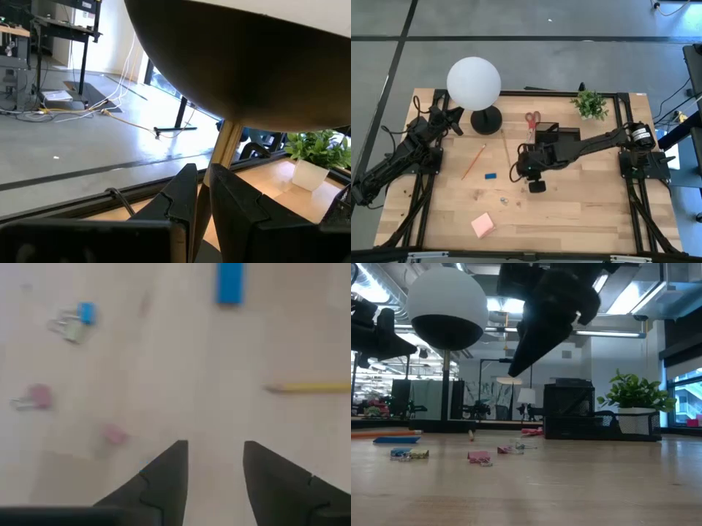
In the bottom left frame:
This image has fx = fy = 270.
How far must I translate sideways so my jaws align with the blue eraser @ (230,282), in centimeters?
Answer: Roughly 1.9 centimeters right for the blue eraser @ (230,282).
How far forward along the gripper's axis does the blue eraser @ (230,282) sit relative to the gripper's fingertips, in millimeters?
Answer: Approximately 136 millimeters.
